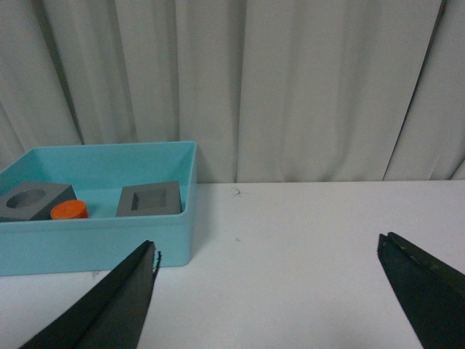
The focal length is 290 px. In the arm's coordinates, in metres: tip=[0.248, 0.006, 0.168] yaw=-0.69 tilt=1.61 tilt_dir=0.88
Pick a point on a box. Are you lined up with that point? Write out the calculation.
Box: at (94, 244)
Spot straight below the gripper: below the image
Offset right in the image ≈ -0.197 m
Offset up in the image ≈ 0.221 m
Image right, in the arm's axes = (cos(yaw), sin(yaw)) = (cos(-0.69), sin(-0.69)) = (0.771, -0.637)
Image up, in the arm's axes = (-sin(yaw), cos(yaw)) = (0.637, 0.771)
Move = offset right × image right + offset up × image up = -0.197 × (0.771, -0.637) + 0.221 × (0.637, 0.771) = (-0.011, 0.296) m
Target = tip + move = (0.248, 0.006) + (-0.011, 0.296) = (0.237, 0.302) m
Distance to move = √((-0.011)² + 0.296²) = 0.296 m
Lined up (within 0.02 m)? 0.296 ≥ 0.02, so no
